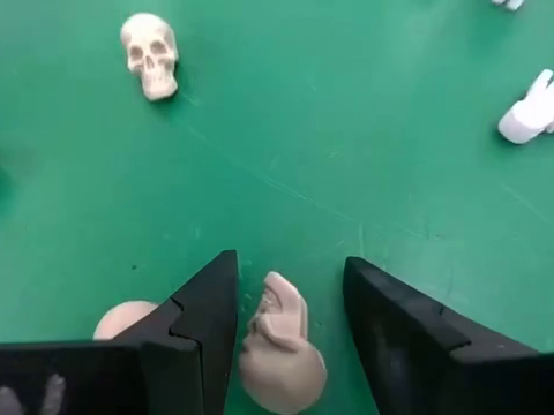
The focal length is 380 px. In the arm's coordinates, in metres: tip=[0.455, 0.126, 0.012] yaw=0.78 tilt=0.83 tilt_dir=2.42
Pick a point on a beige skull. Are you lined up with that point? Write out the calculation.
Beige skull: at (278, 339)
Going straight down, the gripper lands at: (300, 272)
Error right in the picture ≈ -0.006 m
Error up in the picture ≈ -0.020 m
Picture right, in the arm's axes = (cos(yaw), sin(yaw)) = (cos(0.78), sin(0.78)) = (0.711, 0.703)
Picture up, in the arm's axes = (-sin(yaw), cos(yaw)) = (-0.703, 0.711)
Move = error right · picture right + error up · picture up = -0.006 · (0.711, 0.703) + (-0.020) · (-0.703, 0.711) = (0.010, -0.018) m
New position = tip + move = (0.455, 0.126) + (0.010, -0.018) = (0.465, 0.108) m
Length of the move = √(0.010² + (-0.018)²) = 0.021 m
Lined up (within 0.02 m)? 0.021 ≥ 0.02, so no
